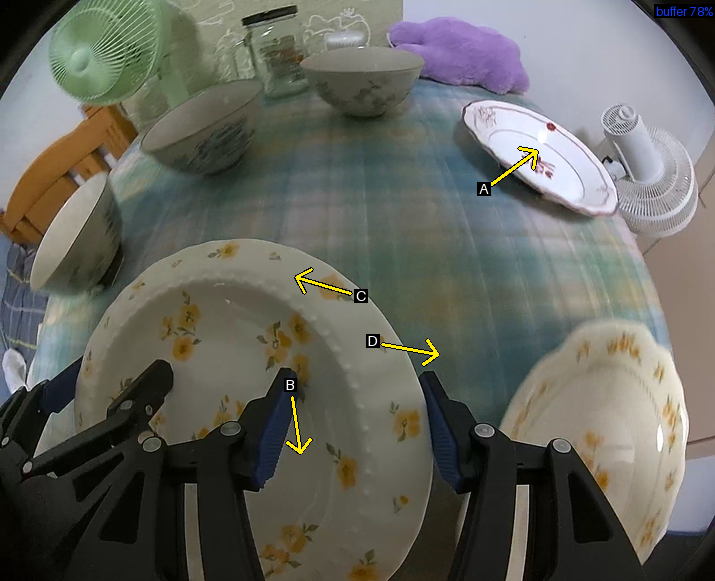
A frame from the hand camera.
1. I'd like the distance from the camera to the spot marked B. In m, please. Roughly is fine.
0.11 metres
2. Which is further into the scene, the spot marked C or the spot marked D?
The spot marked D
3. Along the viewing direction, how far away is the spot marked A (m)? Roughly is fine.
0.21 metres
